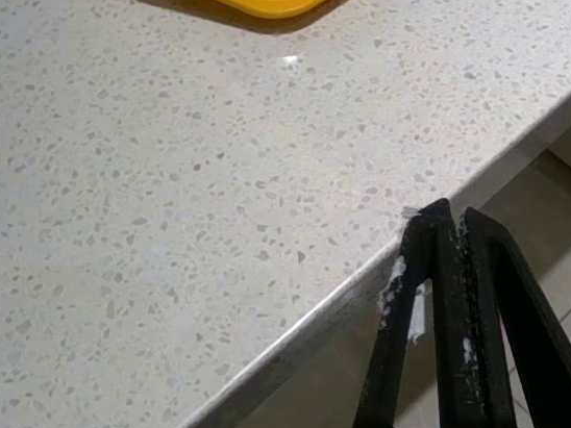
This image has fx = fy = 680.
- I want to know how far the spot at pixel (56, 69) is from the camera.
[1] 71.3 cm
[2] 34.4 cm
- 2
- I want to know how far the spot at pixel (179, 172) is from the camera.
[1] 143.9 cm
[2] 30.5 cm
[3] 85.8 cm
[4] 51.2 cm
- 2
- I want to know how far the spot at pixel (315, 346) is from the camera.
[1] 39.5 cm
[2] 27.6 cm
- 2
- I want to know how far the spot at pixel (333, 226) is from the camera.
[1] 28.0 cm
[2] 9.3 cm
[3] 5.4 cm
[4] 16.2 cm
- 1
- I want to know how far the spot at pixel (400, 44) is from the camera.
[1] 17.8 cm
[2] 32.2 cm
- 2
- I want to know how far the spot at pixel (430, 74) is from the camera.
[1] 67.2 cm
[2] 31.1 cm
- 2
